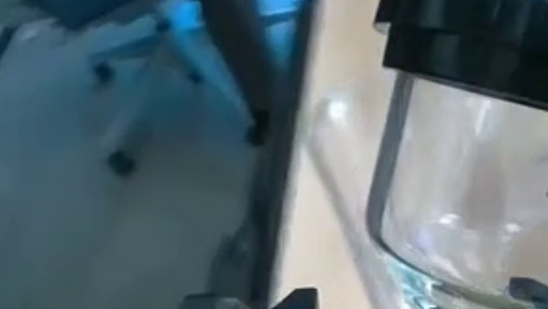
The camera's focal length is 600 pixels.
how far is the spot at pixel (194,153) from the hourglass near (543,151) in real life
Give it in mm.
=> 1556 mm
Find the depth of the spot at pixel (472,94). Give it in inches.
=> 2.6 in
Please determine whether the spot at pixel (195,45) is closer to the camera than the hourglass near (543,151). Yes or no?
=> No
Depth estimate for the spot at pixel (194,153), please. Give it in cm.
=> 160.5 cm
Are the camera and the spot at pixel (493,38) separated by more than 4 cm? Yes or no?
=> Yes
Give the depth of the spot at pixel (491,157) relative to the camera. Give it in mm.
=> 69 mm
